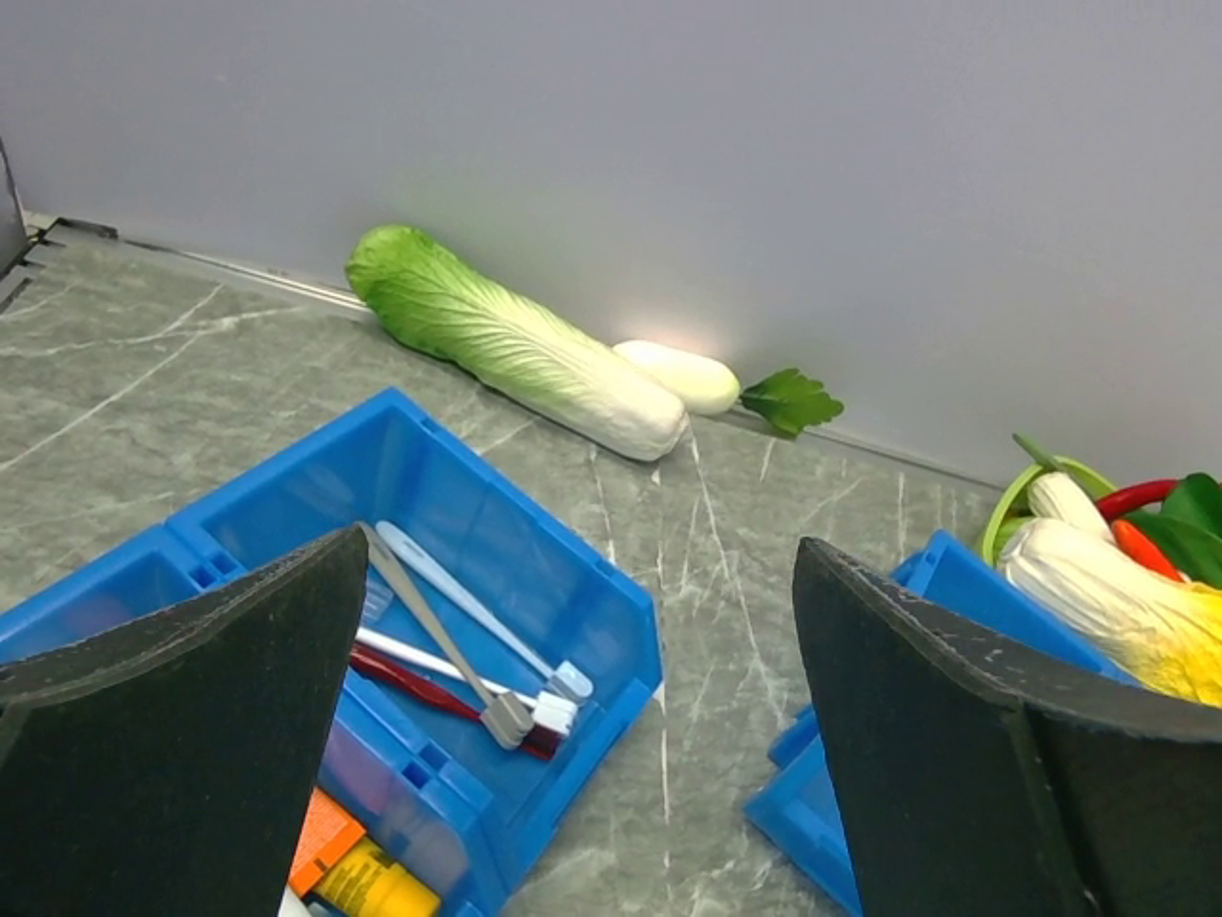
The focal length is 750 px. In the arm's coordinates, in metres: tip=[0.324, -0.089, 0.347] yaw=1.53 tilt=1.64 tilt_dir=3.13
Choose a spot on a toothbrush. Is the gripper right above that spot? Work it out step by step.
Toothbrush: at (474, 608)
Spot straight below the gripper: below the image
Gap right in the image ≈ 0.029 m
Gap up in the image ≈ 0.183 m
Image right, in the arm's axes = (cos(yaw), sin(yaw)) = (cos(1.53), sin(1.53)) = (0.041, 0.999)
Image up, in the arm's axes = (-sin(yaw), cos(yaw)) = (-0.999, 0.041)
Move = gap right × image right + gap up × image up = 0.029 × (0.041, 0.999) + 0.183 × (-0.999, 0.041) = (-0.182, 0.036) m
Target = tip + move = (0.324, -0.089) + (-0.182, 0.036) = (0.142, -0.053) m
Length of the move = √((-0.182)² + 0.036²) = 0.186 m
Lined up (within 0.02 m)? 0.186 ≥ 0.02, so no
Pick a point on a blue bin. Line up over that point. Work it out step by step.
Blue bin: at (440, 480)
Spot straight below the gripper: below the image
Gap right in the image ≈ -0.016 m
Gap up in the image ≈ 0.222 m
Image right, in the arm's axes = (cos(yaw), sin(yaw)) = (cos(1.53), sin(1.53)) = (0.041, 0.999)
Image up, in the arm's axes = (-sin(yaw), cos(yaw)) = (-0.999, 0.041)
Move = gap right × image right + gap up × image up = -0.016 × (0.041, 0.999) + 0.222 × (-0.999, 0.041) = (-0.222, -0.007) m
Target = tip + move = (0.324, -0.089) + (-0.222, -0.007) = (0.102, -0.096) m
Length of the move = √((-0.222)² + (-0.007)²) = 0.222 m
Lined up before moving (within 0.02 m)? 0.222 ≥ 0.02, so no
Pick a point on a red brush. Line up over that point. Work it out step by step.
Red brush: at (428, 682)
Spot straight below the gripper: below the image
Gap right in the image ≈ 0.009 m
Gap up in the image ≈ 0.126 m
Image right, in the arm's axes = (cos(yaw), sin(yaw)) = (cos(1.53), sin(1.53)) = (0.041, 0.999)
Image up, in the arm's axes = (-sin(yaw), cos(yaw)) = (-0.999, 0.041)
Move = gap right × image right + gap up × image up = 0.009 × (0.041, 0.999) + 0.126 × (-0.999, 0.041) = (-0.126, 0.014) m
Target = tip + move = (0.324, -0.089) + (-0.126, 0.014) = (0.198, -0.075) m
Length of the move = √((-0.126)² + 0.014²) = 0.127 m
Lined up before moving (within 0.02 m)? 0.127 ≥ 0.02, so no
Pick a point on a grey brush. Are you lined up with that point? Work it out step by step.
Grey brush: at (447, 644)
Spot straight below the gripper: below the image
Gap right in the image ≈ 0.015 m
Gap up in the image ≈ 0.151 m
Image right, in the arm's axes = (cos(yaw), sin(yaw)) = (cos(1.53), sin(1.53)) = (0.041, 0.999)
Image up, in the arm's axes = (-sin(yaw), cos(yaw)) = (-0.999, 0.041)
Move = gap right × image right + gap up × image up = 0.015 × (0.041, 0.999) + 0.151 × (-0.999, 0.041) = (-0.150, 0.021) m
Target = tip + move = (0.324, -0.089) + (-0.150, 0.021) = (0.174, -0.068) m
Length of the move = √((-0.150)² + 0.021²) = 0.151 m
Lined up (within 0.02 m)? 0.151 ≥ 0.02, so no
